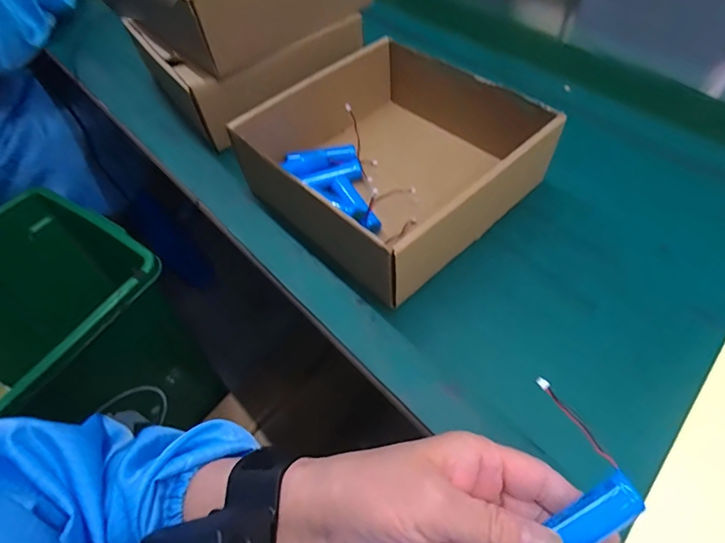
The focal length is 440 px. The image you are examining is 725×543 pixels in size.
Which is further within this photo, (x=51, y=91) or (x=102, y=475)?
(x=51, y=91)

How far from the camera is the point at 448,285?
346mm

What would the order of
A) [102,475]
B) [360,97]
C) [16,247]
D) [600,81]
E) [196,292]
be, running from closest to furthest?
[102,475] < [360,97] < [600,81] < [16,247] < [196,292]

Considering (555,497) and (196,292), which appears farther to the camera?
(196,292)

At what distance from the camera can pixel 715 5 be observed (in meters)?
1.367

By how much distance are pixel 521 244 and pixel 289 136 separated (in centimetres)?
23.4

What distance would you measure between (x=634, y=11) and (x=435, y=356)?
171.8 cm

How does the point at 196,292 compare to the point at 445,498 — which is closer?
the point at 445,498

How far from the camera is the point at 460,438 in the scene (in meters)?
0.220

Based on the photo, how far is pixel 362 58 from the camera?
420mm

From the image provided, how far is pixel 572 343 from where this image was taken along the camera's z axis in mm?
321

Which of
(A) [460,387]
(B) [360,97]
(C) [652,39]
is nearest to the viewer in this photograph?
(A) [460,387]

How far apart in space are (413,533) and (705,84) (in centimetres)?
184.3

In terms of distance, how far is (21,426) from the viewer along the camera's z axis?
0.242 m

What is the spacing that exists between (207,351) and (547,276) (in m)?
0.871

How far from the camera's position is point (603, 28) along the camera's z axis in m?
1.540

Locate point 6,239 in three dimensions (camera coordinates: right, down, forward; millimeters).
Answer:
(-559, -50, 693)

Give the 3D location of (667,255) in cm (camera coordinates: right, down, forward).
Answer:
(24.7, -1.3, 35.8)

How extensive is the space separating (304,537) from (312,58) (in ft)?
1.411

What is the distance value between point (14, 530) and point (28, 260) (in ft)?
2.291

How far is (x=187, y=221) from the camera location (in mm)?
896

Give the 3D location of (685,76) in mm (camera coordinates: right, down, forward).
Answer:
(1095, -660, 1495)

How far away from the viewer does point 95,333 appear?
0.544m
